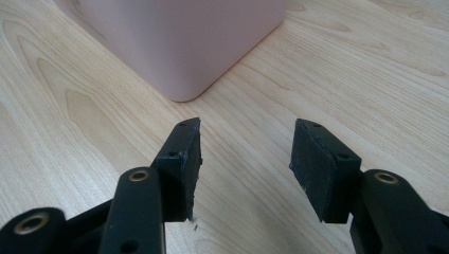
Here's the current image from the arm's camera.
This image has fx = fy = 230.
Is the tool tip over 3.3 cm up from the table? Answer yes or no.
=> Yes.
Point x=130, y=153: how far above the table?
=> 0.0 cm.
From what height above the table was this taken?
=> 15.8 cm.
